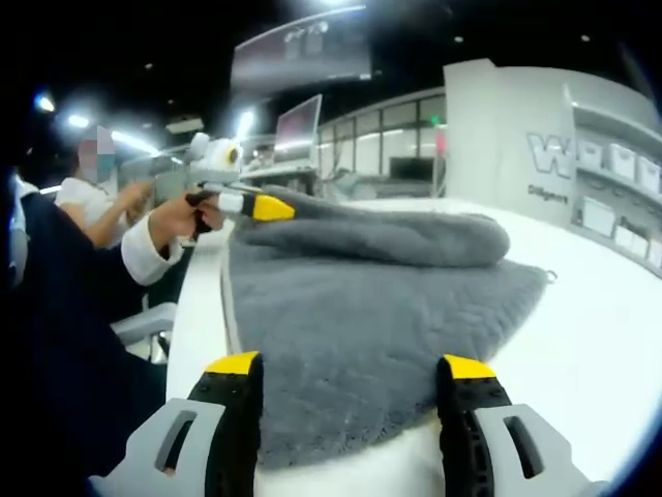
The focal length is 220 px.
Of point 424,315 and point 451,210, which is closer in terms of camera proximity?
point 424,315

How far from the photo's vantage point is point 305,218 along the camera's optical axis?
0.262 metres

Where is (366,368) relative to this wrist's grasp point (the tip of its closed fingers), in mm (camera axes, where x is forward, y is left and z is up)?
(-18, -1, -6)

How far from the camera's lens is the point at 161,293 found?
1.044 ft

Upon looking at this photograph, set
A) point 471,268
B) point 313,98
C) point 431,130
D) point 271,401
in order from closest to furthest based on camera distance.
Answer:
point 271,401 < point 471,268 < point 313,98 < point 431,130

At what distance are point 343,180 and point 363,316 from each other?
8.297 feet

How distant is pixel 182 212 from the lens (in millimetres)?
246

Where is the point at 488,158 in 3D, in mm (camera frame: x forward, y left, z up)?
(2008, -1732, 1182)

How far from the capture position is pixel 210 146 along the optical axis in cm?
23.5

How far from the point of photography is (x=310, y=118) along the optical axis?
59.2 cm

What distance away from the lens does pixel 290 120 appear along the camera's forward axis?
70.3 cm

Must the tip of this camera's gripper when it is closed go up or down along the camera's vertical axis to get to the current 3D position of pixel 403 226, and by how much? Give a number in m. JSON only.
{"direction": "up", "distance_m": 0.089}

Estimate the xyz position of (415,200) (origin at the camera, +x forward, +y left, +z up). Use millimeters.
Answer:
(900, -310, 250)

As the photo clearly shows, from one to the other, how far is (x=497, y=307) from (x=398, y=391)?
0.425 feet

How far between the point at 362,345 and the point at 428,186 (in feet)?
9.297

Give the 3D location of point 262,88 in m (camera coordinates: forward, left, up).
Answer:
(0.614, 0.319, 0.655)

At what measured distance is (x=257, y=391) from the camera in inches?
3.10

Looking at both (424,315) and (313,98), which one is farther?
(313,98)

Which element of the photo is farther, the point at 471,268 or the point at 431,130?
the point at 431,130

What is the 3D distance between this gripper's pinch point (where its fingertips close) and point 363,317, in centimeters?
2.9

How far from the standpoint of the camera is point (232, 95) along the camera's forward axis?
0.664 m

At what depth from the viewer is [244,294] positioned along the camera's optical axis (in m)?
0.174

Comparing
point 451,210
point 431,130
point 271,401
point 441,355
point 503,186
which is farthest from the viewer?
point 431,130

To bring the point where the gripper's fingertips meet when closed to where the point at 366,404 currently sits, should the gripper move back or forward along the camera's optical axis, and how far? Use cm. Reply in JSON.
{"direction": "back", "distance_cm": 4.5}

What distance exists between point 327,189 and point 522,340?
9.002ft

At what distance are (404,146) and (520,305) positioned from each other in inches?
164.90

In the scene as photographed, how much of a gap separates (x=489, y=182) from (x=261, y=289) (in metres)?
2.806
